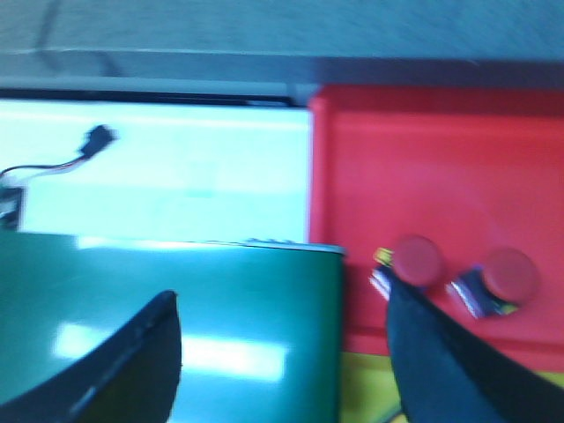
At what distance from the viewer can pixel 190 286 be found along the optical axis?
1.102 feet

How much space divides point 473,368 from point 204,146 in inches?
16.14

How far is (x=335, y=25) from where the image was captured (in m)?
0.384

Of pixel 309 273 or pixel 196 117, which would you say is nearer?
pixel 309 273

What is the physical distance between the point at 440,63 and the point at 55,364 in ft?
1.262

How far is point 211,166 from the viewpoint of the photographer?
17.68 inches

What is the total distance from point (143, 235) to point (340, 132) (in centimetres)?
22.4

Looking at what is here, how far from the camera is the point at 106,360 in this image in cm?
7.9

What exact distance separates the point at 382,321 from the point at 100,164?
1.067 feet

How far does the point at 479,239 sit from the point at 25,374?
38.9 centimetres

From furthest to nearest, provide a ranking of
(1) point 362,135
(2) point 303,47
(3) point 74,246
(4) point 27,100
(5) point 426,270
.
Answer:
(4) point 27,100, (1) point 362,135, (2) point 303,47, (3) point 74,246, (5) point 426,270

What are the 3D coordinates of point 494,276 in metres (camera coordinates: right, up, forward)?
(0.152, -0.053, 0.308)

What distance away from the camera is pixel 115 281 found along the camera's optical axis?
0.342 metres

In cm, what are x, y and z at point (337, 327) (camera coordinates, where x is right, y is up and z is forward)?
(4.3, -9.2, 31.8)

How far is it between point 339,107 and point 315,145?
0.060 meters

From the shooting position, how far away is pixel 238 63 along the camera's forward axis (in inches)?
15.48

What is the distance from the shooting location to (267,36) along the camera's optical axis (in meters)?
0.386

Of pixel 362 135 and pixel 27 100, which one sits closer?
pixel 362 135

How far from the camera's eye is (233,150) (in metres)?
0.454

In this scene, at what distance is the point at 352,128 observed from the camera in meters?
0.449

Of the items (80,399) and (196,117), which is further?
(196,117)

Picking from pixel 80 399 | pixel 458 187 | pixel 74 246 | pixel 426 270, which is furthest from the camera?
pixel 458 187

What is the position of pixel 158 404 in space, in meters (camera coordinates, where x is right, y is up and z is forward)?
(-0.026, -0.043, 0.094)
